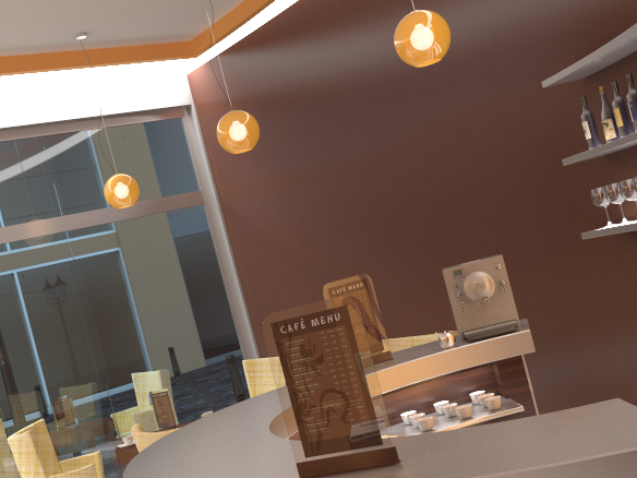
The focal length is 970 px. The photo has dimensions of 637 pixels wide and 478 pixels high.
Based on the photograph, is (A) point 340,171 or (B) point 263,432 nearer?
(B) point 263,432

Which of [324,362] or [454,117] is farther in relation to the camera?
[454,117]

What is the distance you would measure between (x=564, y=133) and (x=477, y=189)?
1.06 meters

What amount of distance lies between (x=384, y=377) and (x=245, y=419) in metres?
0.76

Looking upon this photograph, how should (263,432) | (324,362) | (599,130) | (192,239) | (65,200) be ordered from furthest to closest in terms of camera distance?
(192,239), (65,200), (599,130), (263,432), (324,362)

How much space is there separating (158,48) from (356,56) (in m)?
2.23

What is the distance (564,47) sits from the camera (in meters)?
5.74

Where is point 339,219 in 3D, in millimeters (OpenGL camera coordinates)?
(177, 161, -8341)

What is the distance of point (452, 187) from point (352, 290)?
2845 mm

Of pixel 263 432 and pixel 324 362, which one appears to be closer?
pixel 324 362

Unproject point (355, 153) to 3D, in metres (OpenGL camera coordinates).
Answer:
(0.29, 0.70, -8.01)

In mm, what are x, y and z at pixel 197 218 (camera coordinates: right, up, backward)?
(-1202, 202, -9603)

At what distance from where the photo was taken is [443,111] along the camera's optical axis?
704 centimetres

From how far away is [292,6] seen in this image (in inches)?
327

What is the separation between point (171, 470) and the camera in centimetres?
293

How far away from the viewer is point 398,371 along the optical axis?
166 inches

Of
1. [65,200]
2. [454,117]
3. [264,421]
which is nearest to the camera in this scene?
[264,421]

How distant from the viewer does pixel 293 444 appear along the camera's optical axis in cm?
237

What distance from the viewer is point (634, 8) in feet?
16.4

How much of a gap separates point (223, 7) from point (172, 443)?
18.8 feet

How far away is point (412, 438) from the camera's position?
8.33ft

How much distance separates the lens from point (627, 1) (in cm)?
504

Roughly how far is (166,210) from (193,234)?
0.37 metres
